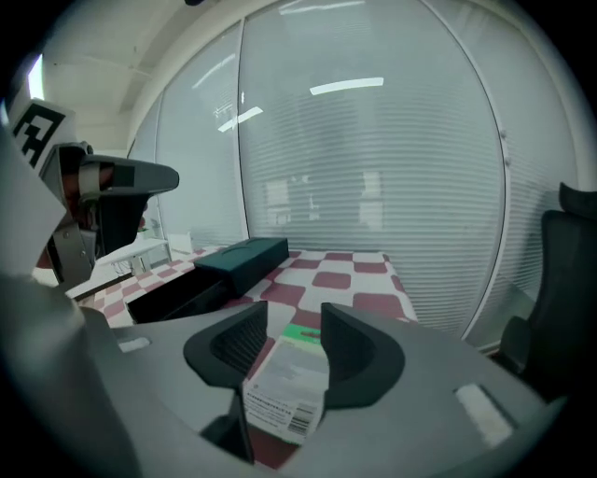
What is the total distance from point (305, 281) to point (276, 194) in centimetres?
35.1

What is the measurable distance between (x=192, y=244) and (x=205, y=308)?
1.882ft

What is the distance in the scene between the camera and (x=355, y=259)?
1.286 feet

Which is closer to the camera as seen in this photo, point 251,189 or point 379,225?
point 379,225

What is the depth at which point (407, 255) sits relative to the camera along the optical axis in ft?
1.325

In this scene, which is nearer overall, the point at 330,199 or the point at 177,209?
the point at 330,199

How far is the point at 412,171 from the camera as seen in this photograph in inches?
13.39

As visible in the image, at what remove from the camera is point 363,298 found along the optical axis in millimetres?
228

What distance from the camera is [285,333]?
17.1 centimetres

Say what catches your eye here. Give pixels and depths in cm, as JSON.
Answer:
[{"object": "open box", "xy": [178, 294], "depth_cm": 23.9}]

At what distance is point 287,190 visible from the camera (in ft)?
1.642

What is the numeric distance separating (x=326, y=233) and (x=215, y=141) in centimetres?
69.1

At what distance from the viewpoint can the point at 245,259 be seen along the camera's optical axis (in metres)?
0.290

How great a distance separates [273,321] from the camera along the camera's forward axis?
196 mm

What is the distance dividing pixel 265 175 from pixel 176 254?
2.440ft

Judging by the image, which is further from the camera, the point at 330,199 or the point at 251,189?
the point at 251,189

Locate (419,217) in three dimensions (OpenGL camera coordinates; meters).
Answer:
(0.380, 0.058, -0.366)

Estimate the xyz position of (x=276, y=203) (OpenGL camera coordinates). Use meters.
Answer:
(-0.087, 0.124, -0.529)
